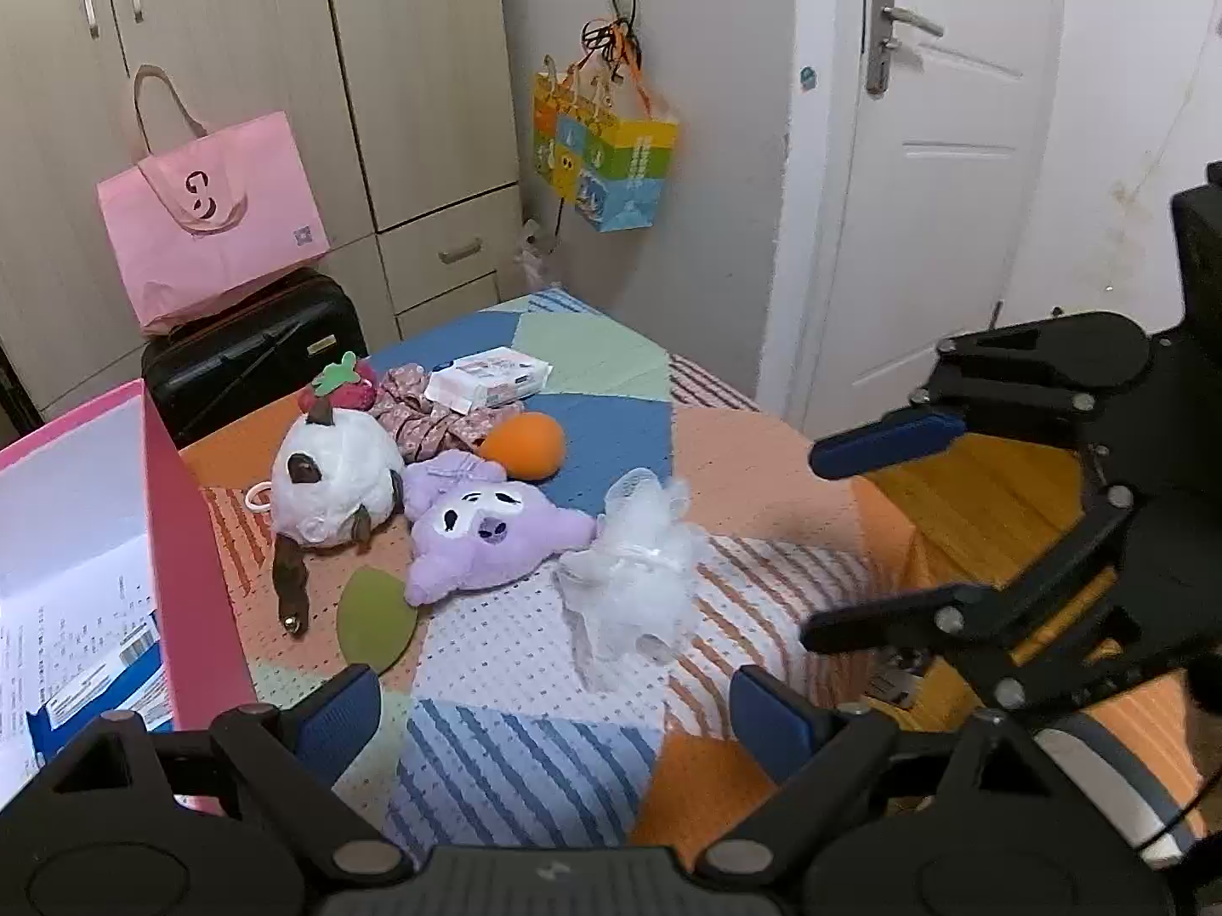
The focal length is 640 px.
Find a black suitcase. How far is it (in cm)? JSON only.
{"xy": [258, 358], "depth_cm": 82.8}
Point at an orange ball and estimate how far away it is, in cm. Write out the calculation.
Pixel: (530, 443)
Edge pixels: (494, 422), (560, 468)
Size in pixels = √((560 - 494)² + (468 - 422)²) = 80 px
Real size ≈ 4.7 cm
Depth = focal length · real size / size in pixels = 640 · 4.7 / 80 = 37.6 cm
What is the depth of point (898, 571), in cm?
32.9
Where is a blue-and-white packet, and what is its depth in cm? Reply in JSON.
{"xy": [109, 690], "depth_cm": 26.5}
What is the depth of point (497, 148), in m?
1.114
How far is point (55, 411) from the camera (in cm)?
81.4
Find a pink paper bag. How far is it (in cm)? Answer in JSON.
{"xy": [215, 213], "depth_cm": 74.8}
